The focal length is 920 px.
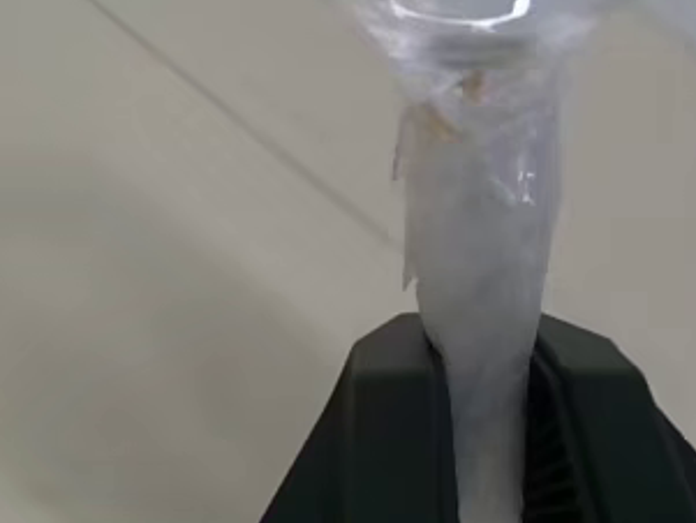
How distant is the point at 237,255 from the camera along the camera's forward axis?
227mm

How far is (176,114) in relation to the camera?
0.851ft

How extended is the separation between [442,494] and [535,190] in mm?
31

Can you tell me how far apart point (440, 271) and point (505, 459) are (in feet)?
0.062

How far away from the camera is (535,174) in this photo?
0.273ft

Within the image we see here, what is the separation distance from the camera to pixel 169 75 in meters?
0.271

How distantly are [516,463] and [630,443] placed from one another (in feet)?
0.055

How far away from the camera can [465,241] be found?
81 mm

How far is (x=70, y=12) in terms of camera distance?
27.0 centimetres

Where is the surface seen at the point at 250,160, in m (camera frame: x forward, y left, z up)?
(0.260, 0.027, 0.029)

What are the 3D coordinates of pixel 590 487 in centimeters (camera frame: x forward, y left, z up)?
(6.7, -1.8, -1.7)

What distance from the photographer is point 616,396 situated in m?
0.073

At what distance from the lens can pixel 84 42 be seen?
263 millimetres

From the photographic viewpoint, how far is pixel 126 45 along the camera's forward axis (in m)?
0.272

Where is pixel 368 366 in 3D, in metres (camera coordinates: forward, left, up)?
(0.074, -0.002, -0.009)
